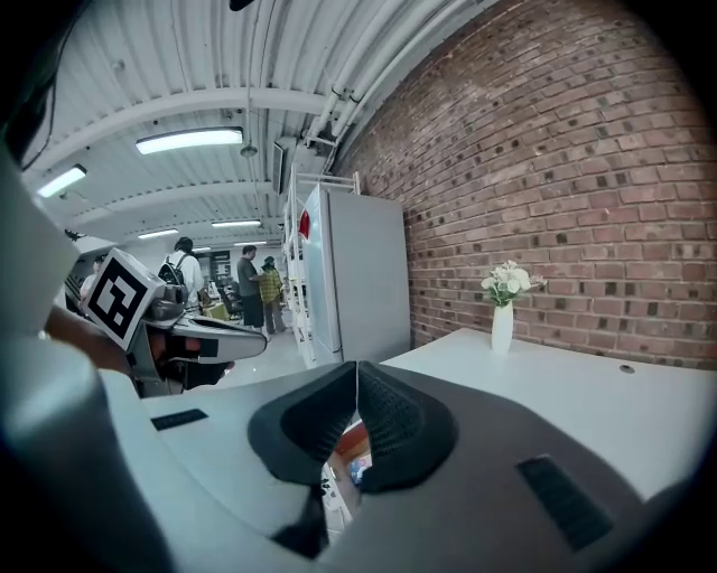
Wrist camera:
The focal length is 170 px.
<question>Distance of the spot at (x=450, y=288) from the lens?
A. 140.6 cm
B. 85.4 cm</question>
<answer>B</answer>
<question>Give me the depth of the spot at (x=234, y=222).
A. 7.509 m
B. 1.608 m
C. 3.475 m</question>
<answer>C</answer>
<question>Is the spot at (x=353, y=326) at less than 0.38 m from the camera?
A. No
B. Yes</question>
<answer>A</answer>
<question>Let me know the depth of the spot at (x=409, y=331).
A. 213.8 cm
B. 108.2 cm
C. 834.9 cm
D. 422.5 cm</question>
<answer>B</answer>
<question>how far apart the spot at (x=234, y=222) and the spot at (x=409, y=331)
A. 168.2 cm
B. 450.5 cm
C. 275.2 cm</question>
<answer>B</answer>
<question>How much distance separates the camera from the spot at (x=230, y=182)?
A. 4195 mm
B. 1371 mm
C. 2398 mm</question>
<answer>C</answer>
